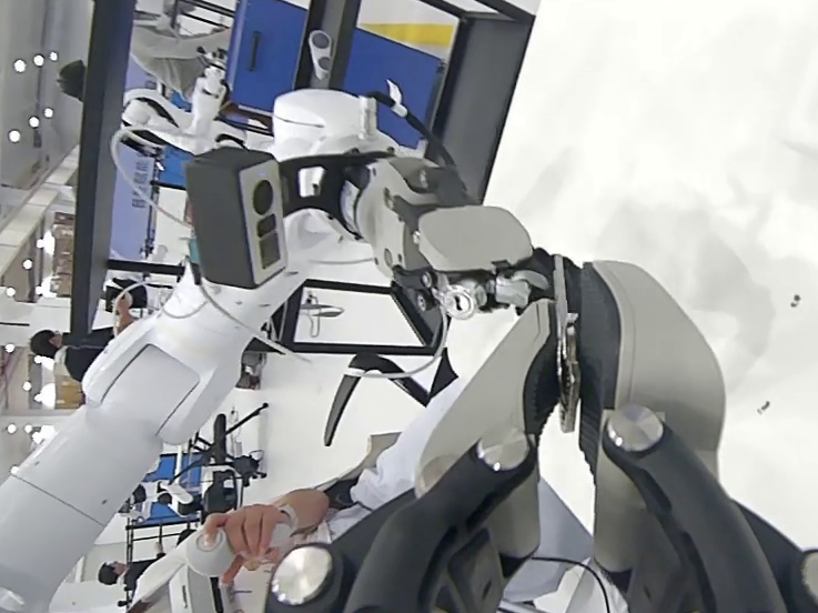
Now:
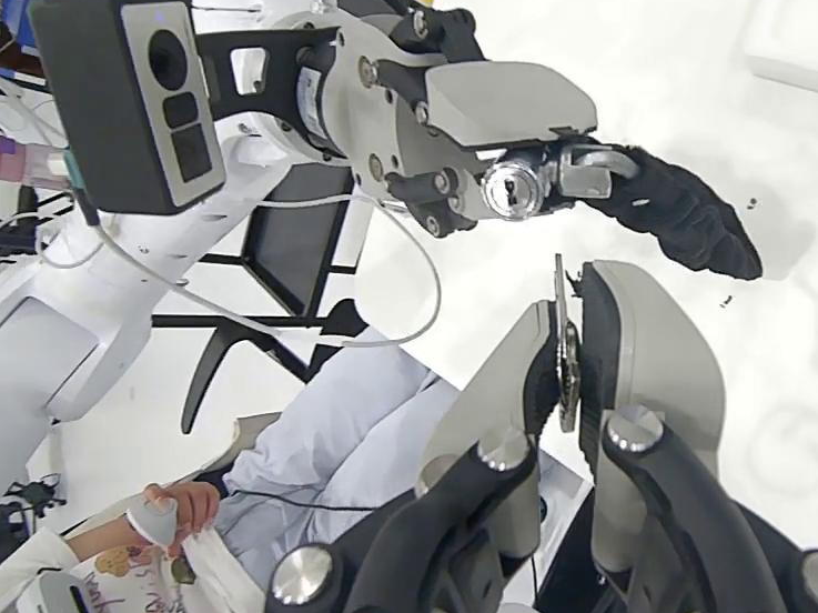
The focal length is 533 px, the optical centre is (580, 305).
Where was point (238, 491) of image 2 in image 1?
[357, 503]
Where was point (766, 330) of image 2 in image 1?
[803, 447]
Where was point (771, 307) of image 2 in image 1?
[812, 418]
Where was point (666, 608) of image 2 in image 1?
on the gripper
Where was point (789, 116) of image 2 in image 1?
out of view
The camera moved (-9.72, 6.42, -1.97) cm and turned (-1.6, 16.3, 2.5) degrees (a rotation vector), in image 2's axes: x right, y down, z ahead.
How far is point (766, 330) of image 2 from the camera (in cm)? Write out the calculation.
Match in image 1: (803, 447)
Lens distortion: small
Corrected for the turn = (803, 447) rotated by (1.6, -16.3, -2.5) degrees = (644, 415)
Shift in x = 644 - 766 = -122 px
Pixels from centre = 644 - 580 = 64 px
Depth = (focal length * move right - pixels from centre * move ahead) / shift = (533 * (-9.72) - 64 * (-1.97)) / (-122) = (-5180.76 - (-126.08)) / (-122) = -5054.68 / (-122) = 41.4 cm
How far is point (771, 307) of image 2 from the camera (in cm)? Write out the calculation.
Match in image 1: (812, 418)
Lens distortion: small
Corrected for the turn = (812, 418) rotated by (1.6, -16.3, -2.5) degrees = (651, 388)
Shift in x = 651 - 771 = -120 px
Pixels from centre = 651 - 580 = 71 px
Depth = (focal length * move right - pixels from centre * move ahead) / shift = (533 * (-9.72) - 71 * (-1.97)) / (-120) = (-5180.76 - (-139.87)) / (-120) = -5040.89 / (-120) = 42.0 cm
